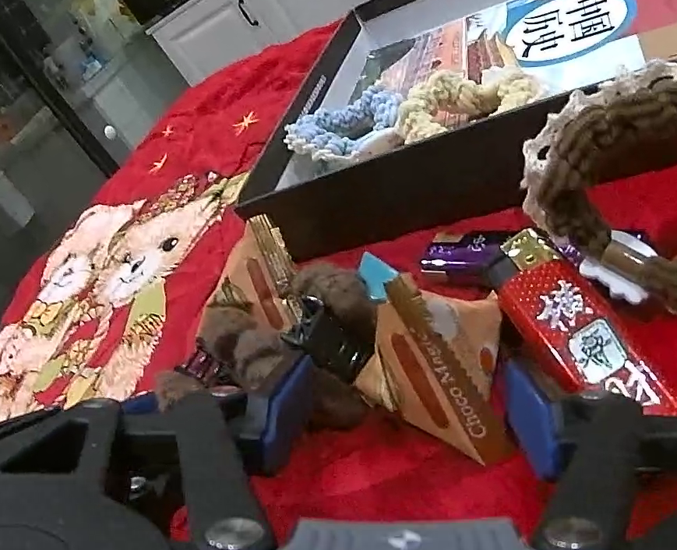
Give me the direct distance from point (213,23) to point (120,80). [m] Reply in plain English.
It comes to 0.455 m.
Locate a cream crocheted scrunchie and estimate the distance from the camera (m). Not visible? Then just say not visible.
(468,102), 0.257 m
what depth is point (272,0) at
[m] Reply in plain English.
Roughly 1.843 m.
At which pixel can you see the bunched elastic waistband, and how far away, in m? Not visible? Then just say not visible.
not visible
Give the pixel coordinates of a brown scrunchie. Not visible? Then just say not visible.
(655,184)
